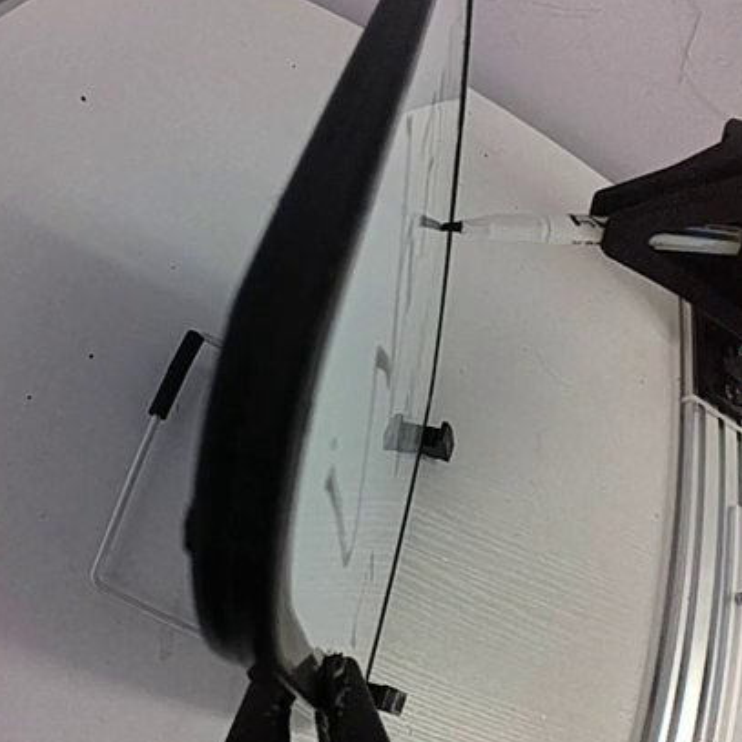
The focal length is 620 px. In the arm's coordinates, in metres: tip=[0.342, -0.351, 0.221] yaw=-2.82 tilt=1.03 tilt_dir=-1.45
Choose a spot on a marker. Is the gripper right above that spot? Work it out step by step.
Marker: at (515, 226)
Where the gripper would land: (173, 691)
Offset right in the image ≈ 0.071 m
Offset up in the image ≈ 0.131 m
Image right, in the arm's axes = (cos(yaw), sin(yaw)) = (cos(-2.82), sin(-2.82)) = (-0.949, -0.316)
Image up, in the arm's axes = (-sin(yaw), cos(yaw)) = (0.316, -0.949)
Move = offset right · image right + offset up · image up = 0.071 · (-0.949, -0.316) + 0.131 · (0.316, -0.949) = (-0.026, -0.147) m
New position = tip + move = (0.342, -0.351) + (-0.026, -0.147) = (0.316, -0.498) m
Distance to move = √((-0.026)² + (-0.147)²) = 0.149 m
Lined up (within 0.02 m)? 0.149 ≥ 0.02, so no
